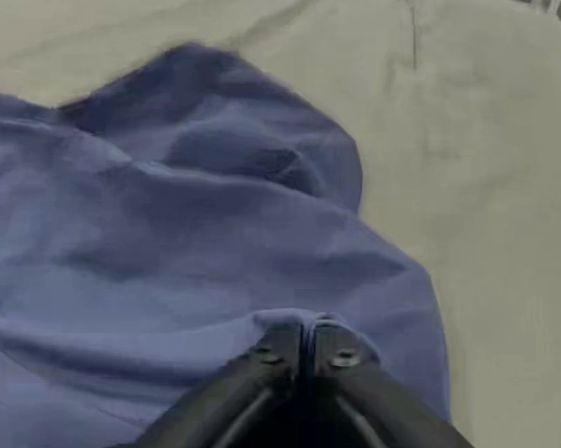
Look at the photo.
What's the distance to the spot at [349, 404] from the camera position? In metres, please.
0.077m.
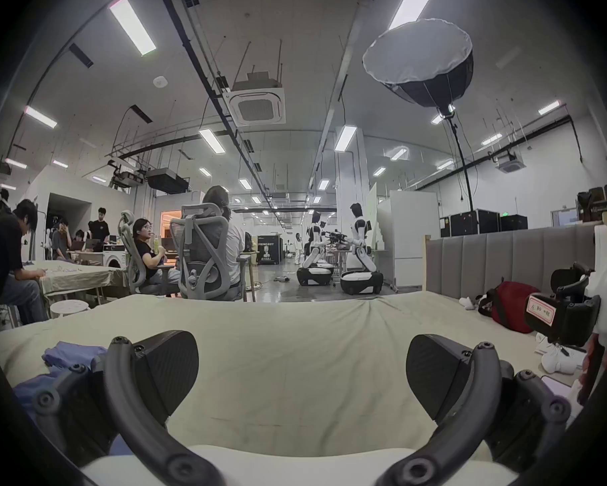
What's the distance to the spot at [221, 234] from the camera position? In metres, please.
1.213m.
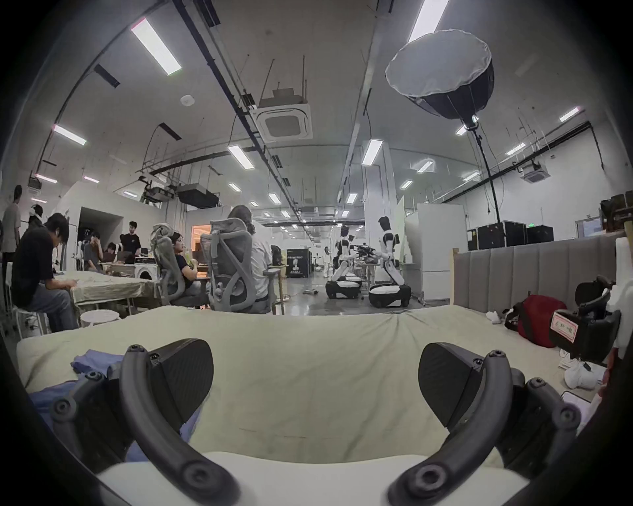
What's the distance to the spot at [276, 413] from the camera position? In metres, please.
0.285m.
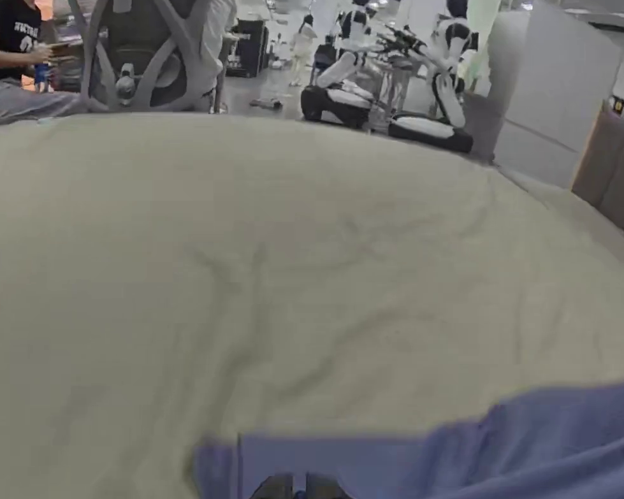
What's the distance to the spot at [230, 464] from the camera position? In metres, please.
0.149m.
